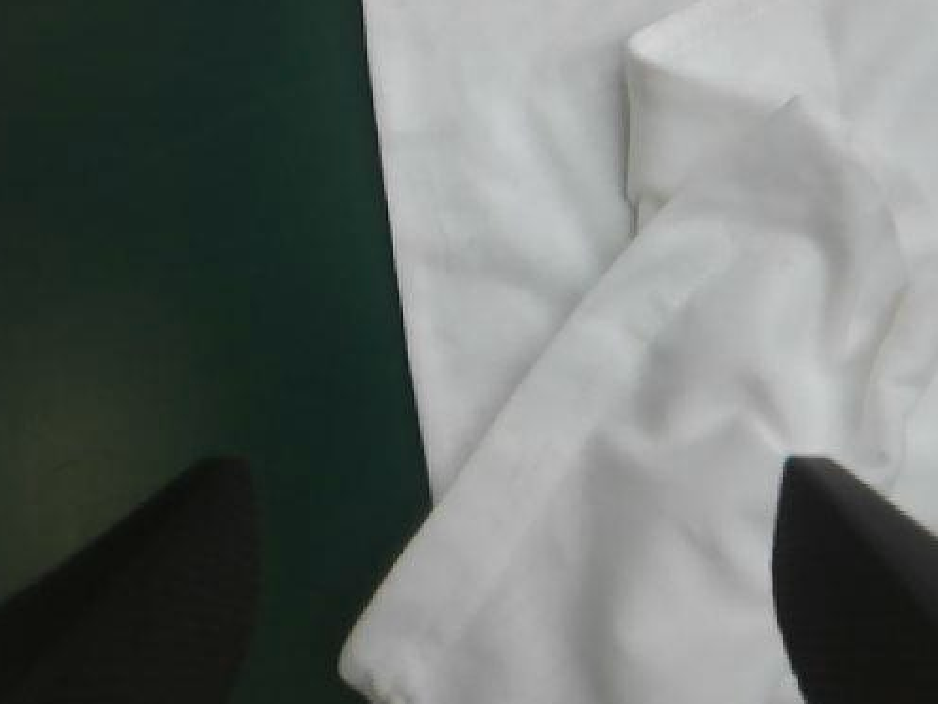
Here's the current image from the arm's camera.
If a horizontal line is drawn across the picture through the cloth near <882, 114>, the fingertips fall below it.
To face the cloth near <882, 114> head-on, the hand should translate 3.8 inches to the right and 0.9 inches up.
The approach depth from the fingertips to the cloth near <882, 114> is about 5.8 inches.
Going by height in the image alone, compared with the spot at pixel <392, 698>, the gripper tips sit higher.
